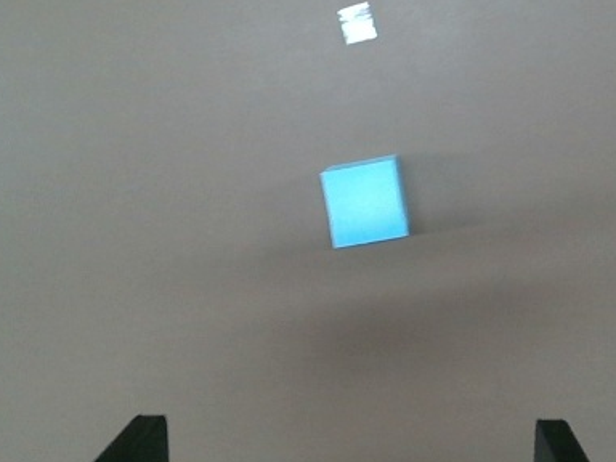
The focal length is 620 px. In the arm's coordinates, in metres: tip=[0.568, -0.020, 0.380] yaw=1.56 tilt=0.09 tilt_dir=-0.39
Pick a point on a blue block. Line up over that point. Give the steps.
Blue block: pixel (364, 201)
Spot straight below the gripper: (394, 201)
Offset right in the picture: about -0.024 m
Offset up in the picture: about 0.001 m
Picture right, in the arm's axes = (cos(yaw), sin(yaw)) = (cos(1.56), sin(1.56)) = (0.011, 1.000)
Picture up, in the arm's axes = (-sin(yaw), cos(yaw)) = (-1.000, 0.011)
Move = offset right * picture right + offset up * picture up = -0.024 * (0.011, 1.000) + 0.001 * (-1.000, 0.011) = (-0.001, -0.024) m
Goal = tip + move = (0.568, -0.020) + (-0.001, -0.024) = (0.567, -0.044) m
Length of the move = sqrt((-0.001)^2 + (-0.024)^2) = 0.024 m
Already lined up (within 0.02 m)? 0.024 >= 0.02, so no
